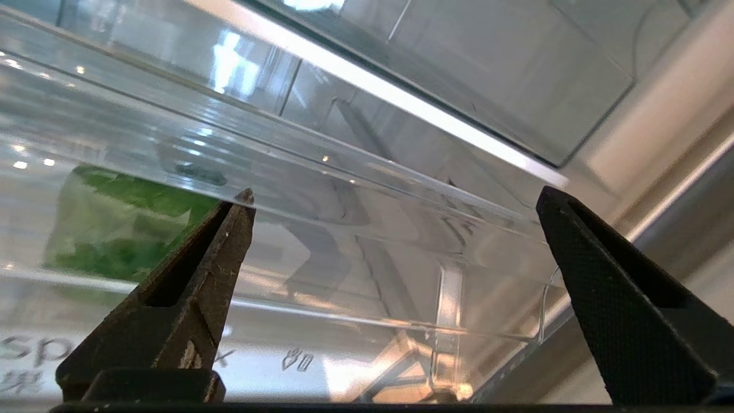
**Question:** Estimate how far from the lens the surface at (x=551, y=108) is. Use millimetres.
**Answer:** 227 mm

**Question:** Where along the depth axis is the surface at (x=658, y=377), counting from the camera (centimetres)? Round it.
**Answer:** 7 cm

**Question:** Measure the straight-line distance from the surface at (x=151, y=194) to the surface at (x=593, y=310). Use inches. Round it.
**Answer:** 8 in

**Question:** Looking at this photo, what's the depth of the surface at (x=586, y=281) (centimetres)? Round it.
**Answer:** 10 cm

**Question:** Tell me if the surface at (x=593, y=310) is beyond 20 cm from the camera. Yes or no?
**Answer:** no

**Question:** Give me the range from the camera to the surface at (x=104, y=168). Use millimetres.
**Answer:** 189 mm

